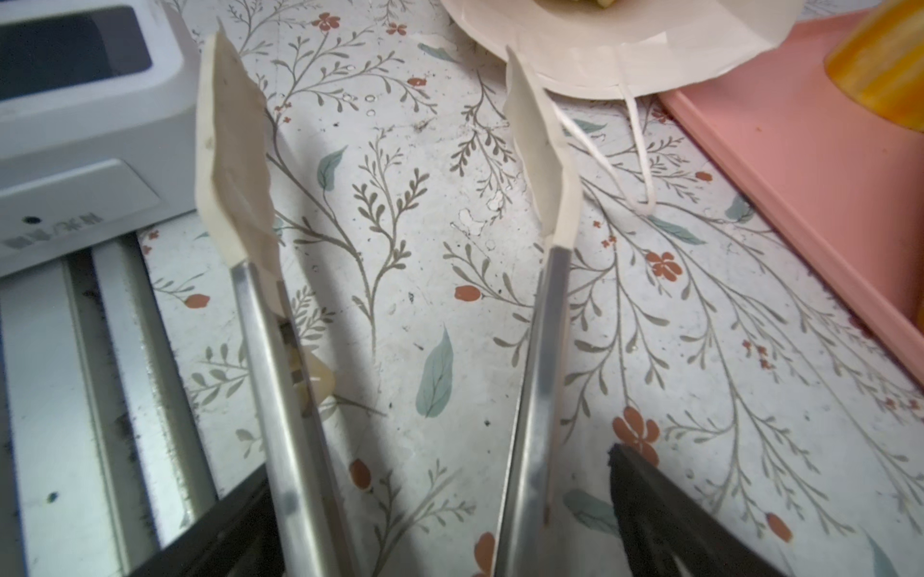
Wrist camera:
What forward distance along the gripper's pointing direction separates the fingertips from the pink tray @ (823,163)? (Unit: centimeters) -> Looks like 12.8 centimeters.
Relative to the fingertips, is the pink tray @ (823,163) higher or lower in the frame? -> In the frame, the pink tray @ (823,163) appears higher than the fingertips.
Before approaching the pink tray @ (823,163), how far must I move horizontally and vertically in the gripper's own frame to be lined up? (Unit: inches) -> It's 8.2 inches right and 2.4 inches up in the gripper's frame.
